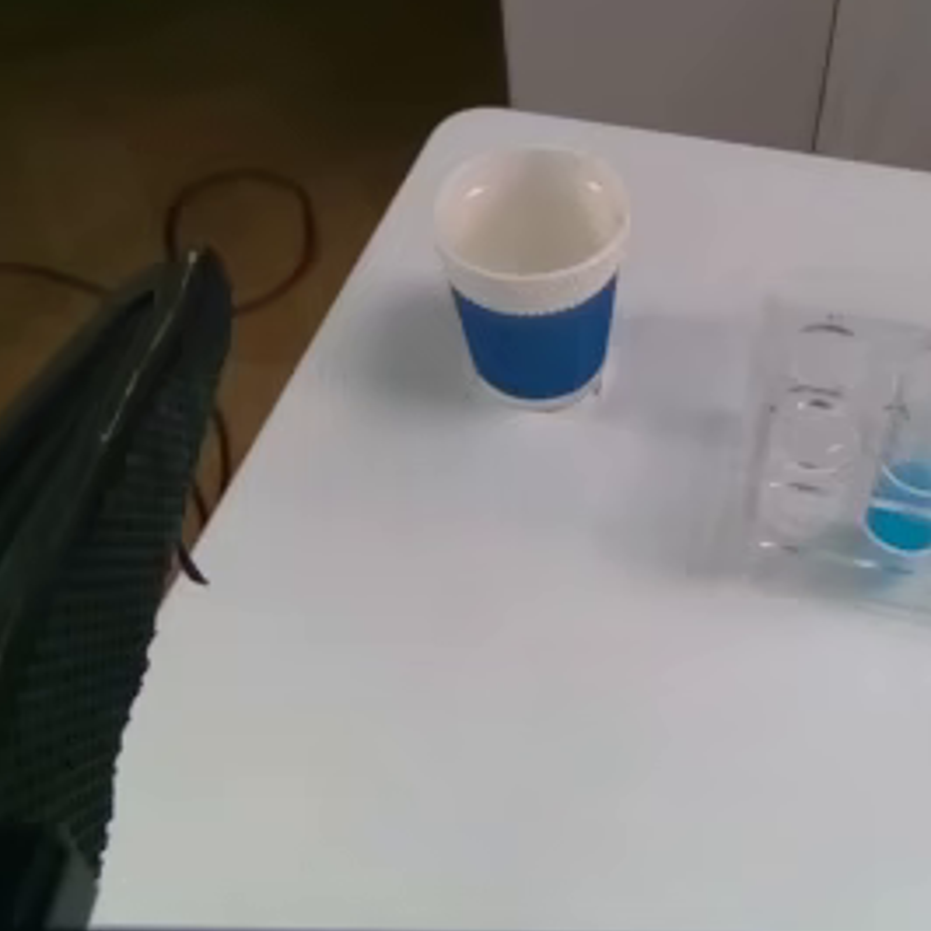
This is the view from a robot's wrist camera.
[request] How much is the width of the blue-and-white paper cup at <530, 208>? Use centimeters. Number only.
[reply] 6.3
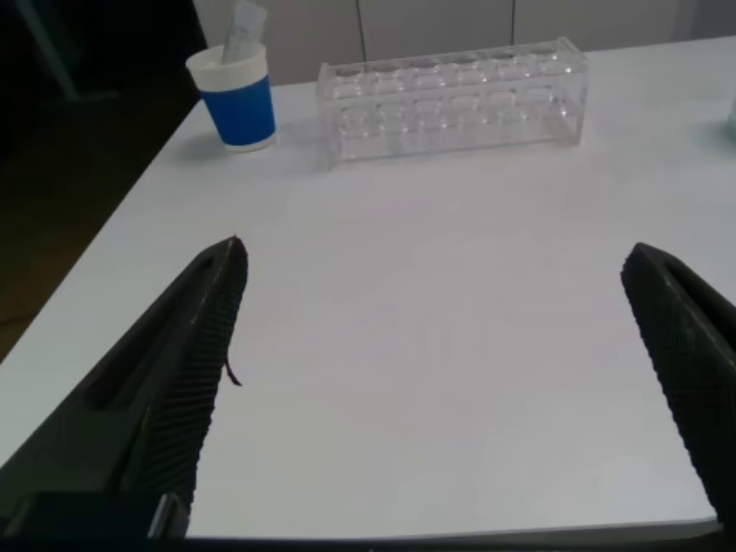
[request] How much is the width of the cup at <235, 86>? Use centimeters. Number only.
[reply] 6.4
